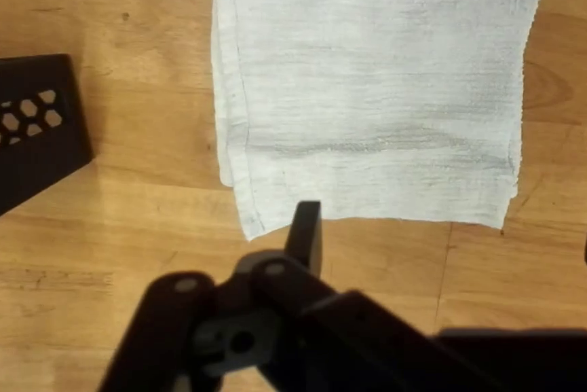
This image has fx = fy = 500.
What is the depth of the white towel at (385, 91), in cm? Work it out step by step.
Physical size ≈ 22.1 cm
Endpoints: (214, 87), (522, 96)
Size in the image = sqrt((522 - 214)^2 + (96 - 87)^2) = 308 px
Depth = focal length * physical size / size in the image = 500 * 22.1 / 308 = 35.9 cm
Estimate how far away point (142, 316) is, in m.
0.097
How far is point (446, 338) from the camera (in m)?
0.099
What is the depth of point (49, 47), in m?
0.347
